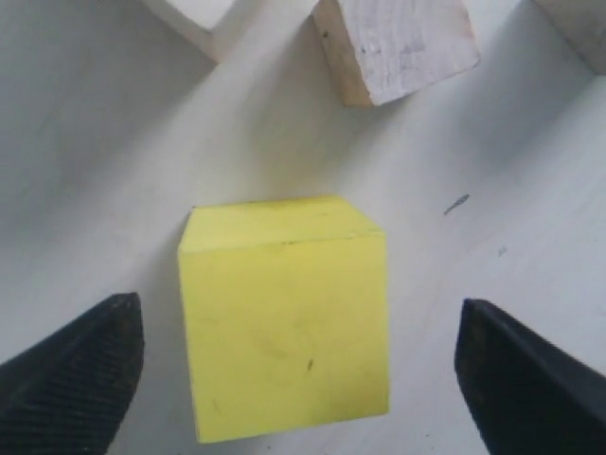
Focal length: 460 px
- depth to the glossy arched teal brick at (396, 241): not visible
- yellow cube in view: yes
